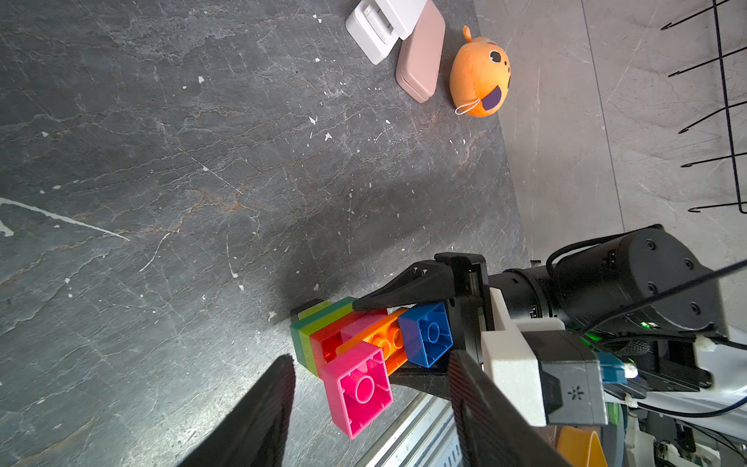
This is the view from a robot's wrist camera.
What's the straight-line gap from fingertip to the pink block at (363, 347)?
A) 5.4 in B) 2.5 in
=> B
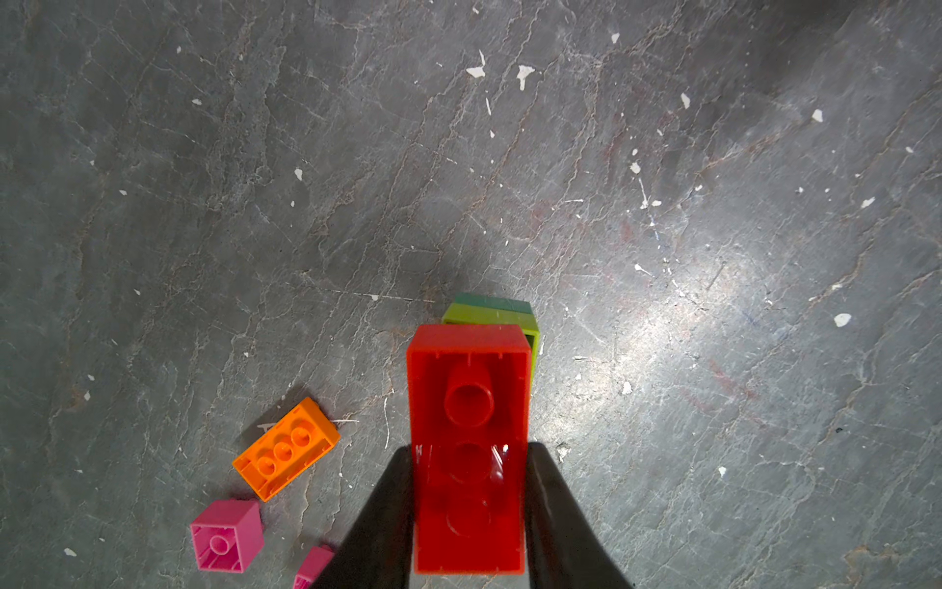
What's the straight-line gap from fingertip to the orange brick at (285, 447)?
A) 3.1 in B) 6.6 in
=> B
